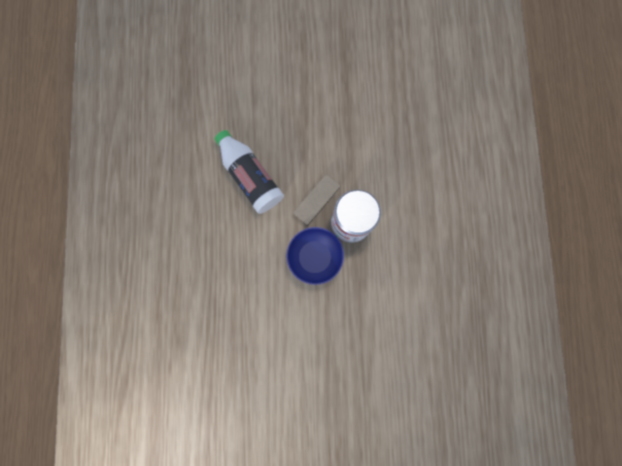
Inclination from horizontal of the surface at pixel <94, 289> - 0°
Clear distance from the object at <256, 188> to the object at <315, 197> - 3.2 cm
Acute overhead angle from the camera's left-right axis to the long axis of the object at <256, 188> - 54°
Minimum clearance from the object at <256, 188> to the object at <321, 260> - 7.2 cm
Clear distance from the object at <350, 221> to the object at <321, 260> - 0.6 cm
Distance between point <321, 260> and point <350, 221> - 12.5 cm
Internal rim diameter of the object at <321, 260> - 9.6 cm
